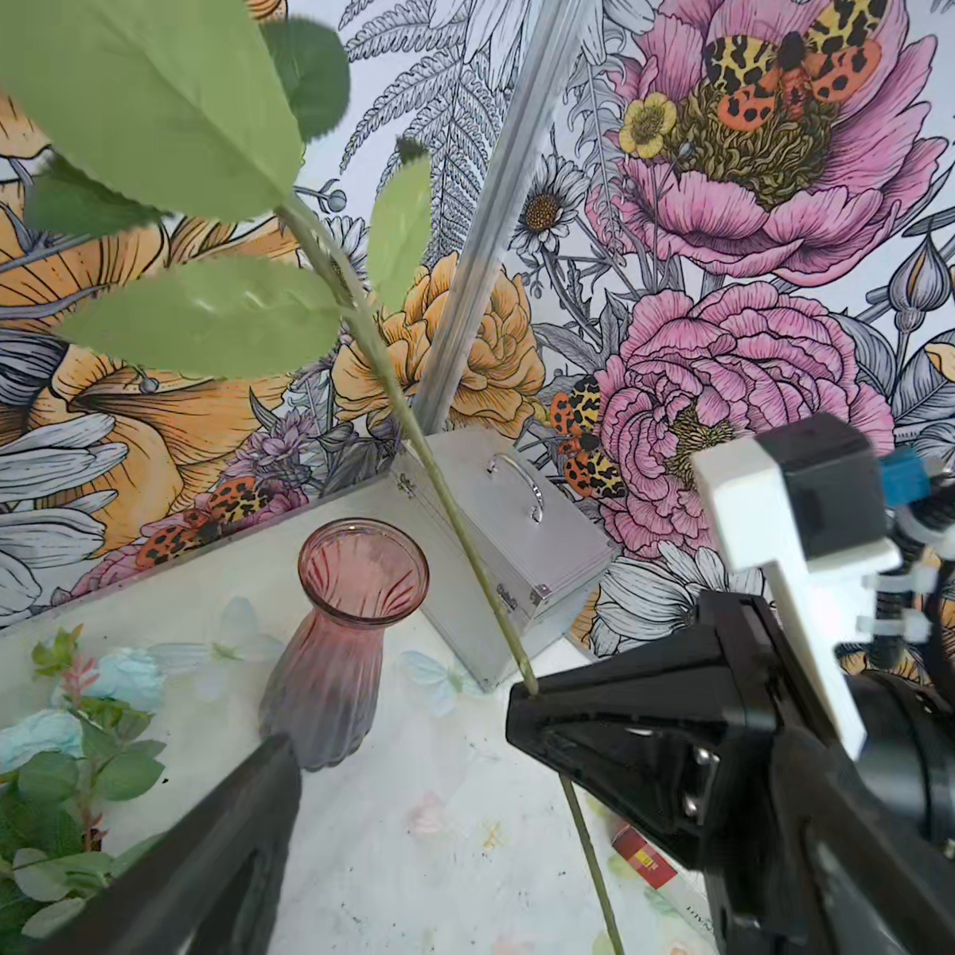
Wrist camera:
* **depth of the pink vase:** 16.9 in
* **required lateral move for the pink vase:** left
